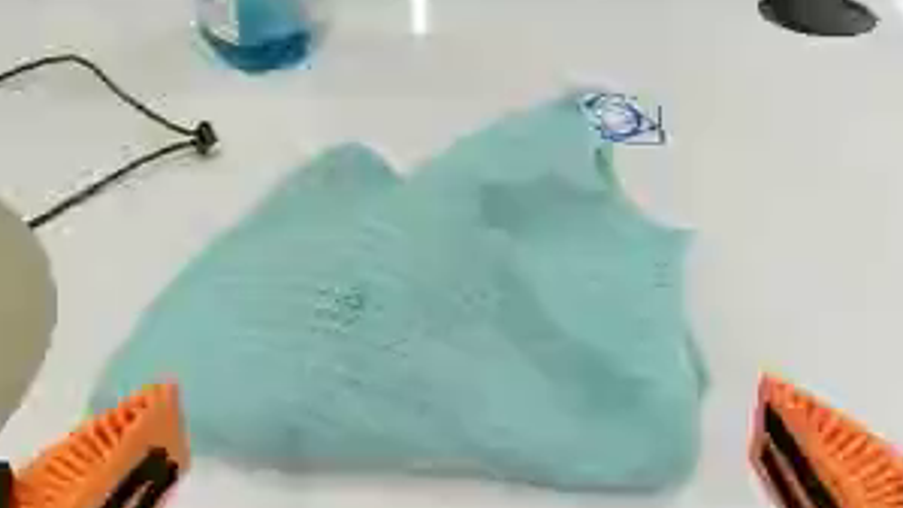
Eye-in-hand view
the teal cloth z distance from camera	292 mm
